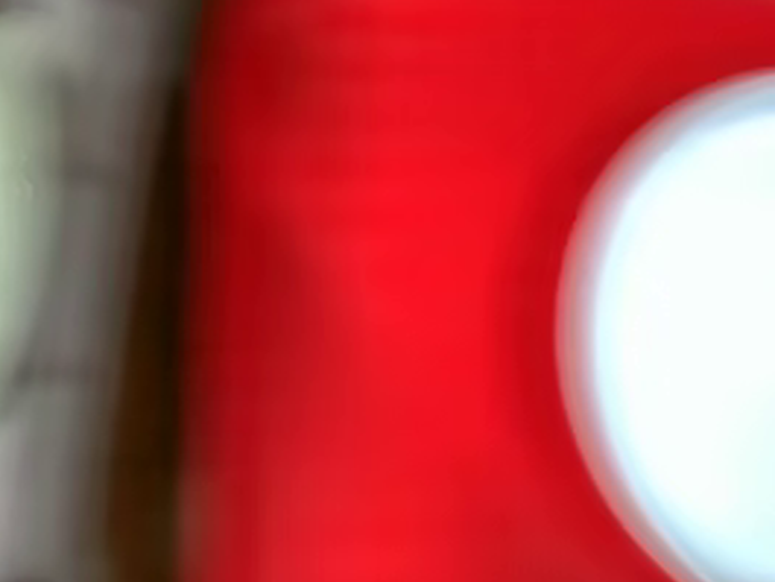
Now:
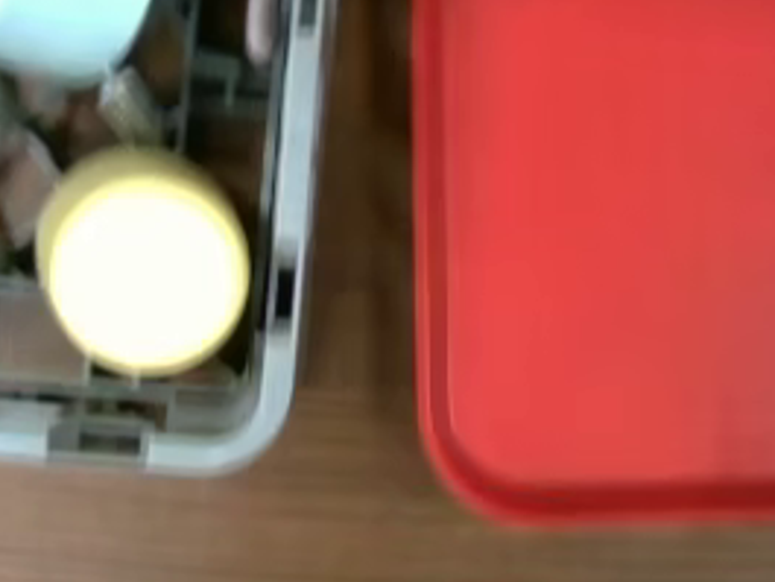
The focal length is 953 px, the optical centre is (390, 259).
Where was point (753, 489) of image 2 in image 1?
out of view
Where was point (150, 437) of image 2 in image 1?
out of view
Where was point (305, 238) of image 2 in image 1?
out of view
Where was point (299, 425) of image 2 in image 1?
out of view
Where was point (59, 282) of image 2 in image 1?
out of view
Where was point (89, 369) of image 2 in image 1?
out of view
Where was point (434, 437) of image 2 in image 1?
out of view
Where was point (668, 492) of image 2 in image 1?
out of view
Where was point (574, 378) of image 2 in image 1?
out of view
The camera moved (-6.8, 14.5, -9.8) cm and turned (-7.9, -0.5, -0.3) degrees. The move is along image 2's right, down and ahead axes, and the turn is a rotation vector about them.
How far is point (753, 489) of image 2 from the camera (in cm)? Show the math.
Match in image 1: out of view, so can't triangulate
Depth ≈ 39.5 cm
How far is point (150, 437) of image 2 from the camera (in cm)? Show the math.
Match in image 1: out of view, so can't triangulate
Depth ≈ 27.9 cm
